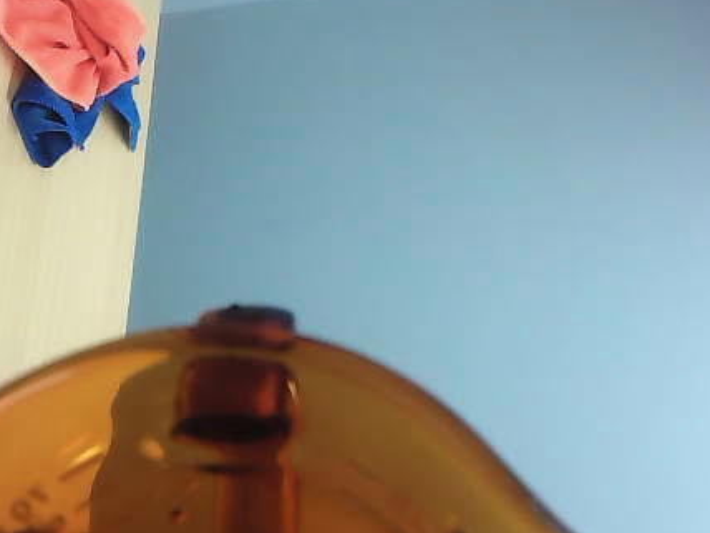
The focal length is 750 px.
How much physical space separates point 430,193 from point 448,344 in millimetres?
435

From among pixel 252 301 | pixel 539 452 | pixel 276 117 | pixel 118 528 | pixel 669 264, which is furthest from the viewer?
pixel 276 117

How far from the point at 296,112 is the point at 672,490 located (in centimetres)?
140.5

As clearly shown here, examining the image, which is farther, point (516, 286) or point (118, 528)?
point (516, 286)

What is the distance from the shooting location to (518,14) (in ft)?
7.422

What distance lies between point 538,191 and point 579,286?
28.3cm

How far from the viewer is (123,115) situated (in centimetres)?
72.6

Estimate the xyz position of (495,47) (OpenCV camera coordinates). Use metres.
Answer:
(0.409, -0.641, 2.228)

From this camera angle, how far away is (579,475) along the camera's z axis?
1.683 m

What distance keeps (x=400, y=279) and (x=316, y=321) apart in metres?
0.243

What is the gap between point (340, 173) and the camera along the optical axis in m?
2.132

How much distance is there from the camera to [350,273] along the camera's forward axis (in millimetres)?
1986

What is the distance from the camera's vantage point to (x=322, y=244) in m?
2.038

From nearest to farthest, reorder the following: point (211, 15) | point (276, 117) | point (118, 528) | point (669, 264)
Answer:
point (118, 528) → point (669, 264) → point (276, 117) → point (211, 15)

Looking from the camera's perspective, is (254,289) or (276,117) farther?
(276,117)

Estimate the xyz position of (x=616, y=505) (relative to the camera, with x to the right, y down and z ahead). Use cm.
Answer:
(55.2, 50.6, 164.6)

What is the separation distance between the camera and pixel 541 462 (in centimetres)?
170.7

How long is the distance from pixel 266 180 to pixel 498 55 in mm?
765

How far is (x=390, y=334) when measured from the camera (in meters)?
1.892

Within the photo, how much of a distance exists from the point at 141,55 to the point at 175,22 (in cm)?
191.2

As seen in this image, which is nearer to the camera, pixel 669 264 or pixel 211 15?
pixel 669 264

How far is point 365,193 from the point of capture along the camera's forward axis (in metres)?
2.087

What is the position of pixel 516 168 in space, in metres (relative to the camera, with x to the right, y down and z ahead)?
(0.431, -0.262, 2.039)
